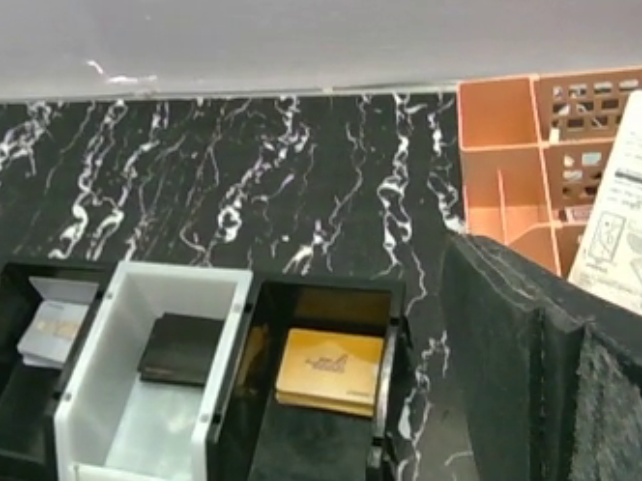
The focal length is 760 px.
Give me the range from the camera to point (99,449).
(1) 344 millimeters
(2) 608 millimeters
2
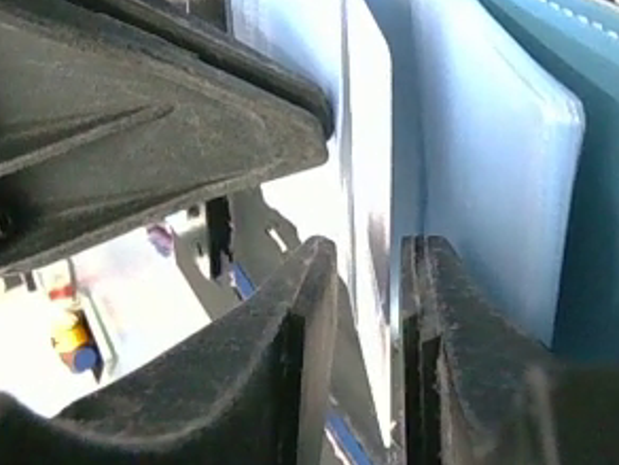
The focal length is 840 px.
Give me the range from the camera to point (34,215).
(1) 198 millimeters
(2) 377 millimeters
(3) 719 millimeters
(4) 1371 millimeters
1
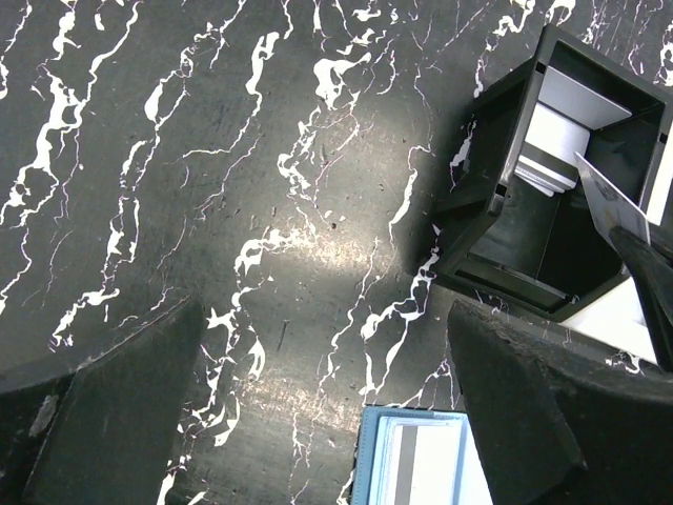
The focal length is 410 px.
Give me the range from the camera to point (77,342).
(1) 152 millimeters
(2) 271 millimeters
2
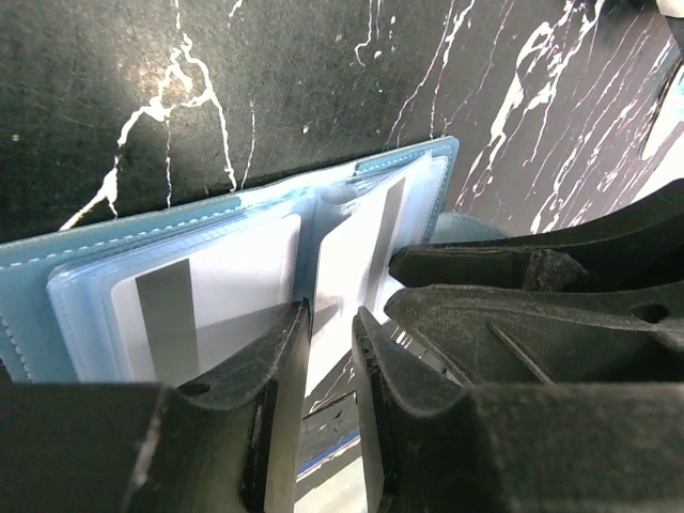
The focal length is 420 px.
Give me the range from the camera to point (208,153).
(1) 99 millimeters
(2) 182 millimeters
1
